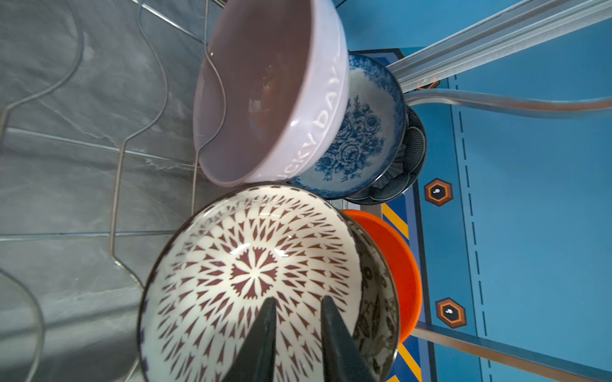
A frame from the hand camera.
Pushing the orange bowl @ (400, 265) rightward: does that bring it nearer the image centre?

no

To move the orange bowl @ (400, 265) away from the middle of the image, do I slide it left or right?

right

